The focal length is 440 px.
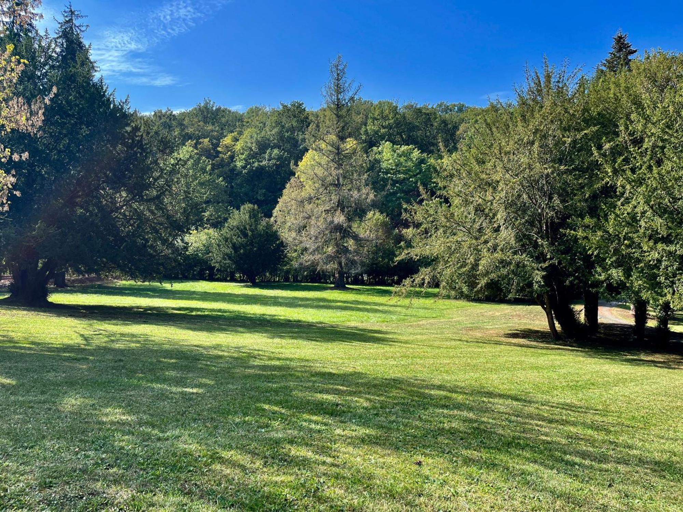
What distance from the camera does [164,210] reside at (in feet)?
76.6

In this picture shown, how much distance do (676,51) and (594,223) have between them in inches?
401

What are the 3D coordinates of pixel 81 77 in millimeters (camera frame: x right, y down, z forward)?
(-12903, -8842, 21859)

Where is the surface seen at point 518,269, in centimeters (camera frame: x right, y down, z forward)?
(638, 48, 1586)

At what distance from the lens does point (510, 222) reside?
52.8 ft

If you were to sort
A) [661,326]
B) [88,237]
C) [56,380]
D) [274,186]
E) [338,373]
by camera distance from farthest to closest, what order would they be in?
1. [274,186]
2. [88,237]
3. [661,326]
4. [338,373]
5. [56,380]

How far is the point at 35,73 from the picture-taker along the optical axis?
70.9ft

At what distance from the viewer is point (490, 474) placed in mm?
4395

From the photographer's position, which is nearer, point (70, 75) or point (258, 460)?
point (258, 460)

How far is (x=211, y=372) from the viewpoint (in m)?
8.66

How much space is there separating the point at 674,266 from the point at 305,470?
13283 mm

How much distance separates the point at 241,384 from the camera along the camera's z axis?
25.1ft

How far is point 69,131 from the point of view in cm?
2109

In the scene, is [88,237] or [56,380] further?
[88,237]

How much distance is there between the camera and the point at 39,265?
25859 millimetres

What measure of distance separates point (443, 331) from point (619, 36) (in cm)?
3435

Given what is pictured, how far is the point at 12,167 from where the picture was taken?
19.3 meters

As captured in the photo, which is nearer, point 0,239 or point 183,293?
point 0,239

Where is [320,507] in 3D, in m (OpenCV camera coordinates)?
(-0.18, 2.08, 3.65)

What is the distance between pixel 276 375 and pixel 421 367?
147 inches

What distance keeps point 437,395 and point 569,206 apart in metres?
11.8

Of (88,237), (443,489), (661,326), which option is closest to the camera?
(443,489)

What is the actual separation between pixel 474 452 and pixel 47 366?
797 cm
